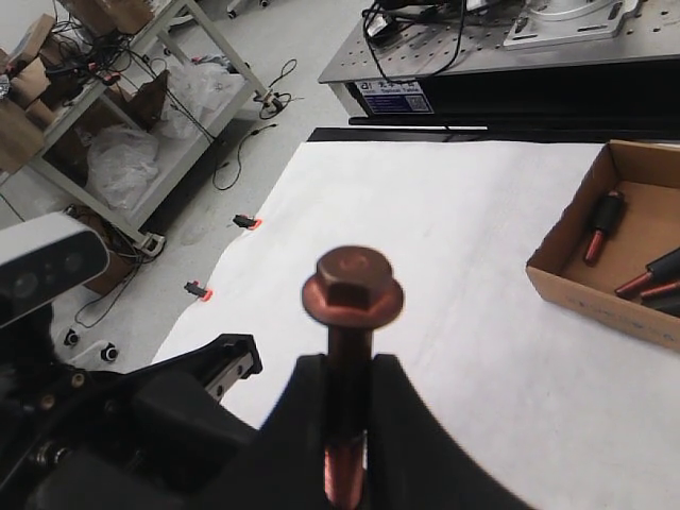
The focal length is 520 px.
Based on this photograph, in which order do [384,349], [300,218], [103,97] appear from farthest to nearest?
[103,97] > [300,218] > [384,349]

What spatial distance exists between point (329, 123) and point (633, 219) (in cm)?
195.0

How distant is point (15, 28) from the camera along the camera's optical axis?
3645 millimetres

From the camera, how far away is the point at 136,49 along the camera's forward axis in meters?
2.317

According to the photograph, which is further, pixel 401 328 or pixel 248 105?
pixel 248 105

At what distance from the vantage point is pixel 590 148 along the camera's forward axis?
545mm

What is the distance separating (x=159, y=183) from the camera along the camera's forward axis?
2558 millimetres

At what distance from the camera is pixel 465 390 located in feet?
1.515

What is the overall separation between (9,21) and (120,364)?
285.6 cm

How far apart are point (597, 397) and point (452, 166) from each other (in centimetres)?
32.0

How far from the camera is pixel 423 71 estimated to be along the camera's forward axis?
0.687 m

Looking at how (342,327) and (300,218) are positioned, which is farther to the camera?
(300,218)

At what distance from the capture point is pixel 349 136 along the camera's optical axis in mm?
810

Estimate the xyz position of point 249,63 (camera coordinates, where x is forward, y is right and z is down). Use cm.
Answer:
(331.5, -59.7, -107.8)

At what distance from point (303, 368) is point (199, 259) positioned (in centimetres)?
224.6

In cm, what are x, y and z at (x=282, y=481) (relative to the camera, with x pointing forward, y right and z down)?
(7.1, -0.8, 3.3)

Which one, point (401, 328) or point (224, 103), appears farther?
point (224, 103)

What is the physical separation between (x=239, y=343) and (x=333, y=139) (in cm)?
66.6

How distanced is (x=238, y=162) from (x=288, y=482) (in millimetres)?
2622

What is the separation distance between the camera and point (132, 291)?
2.412 meters

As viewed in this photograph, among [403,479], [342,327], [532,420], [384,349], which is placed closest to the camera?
[403,479]

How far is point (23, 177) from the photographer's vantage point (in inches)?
103.17

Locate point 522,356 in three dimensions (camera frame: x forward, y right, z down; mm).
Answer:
(453, 154, 106)
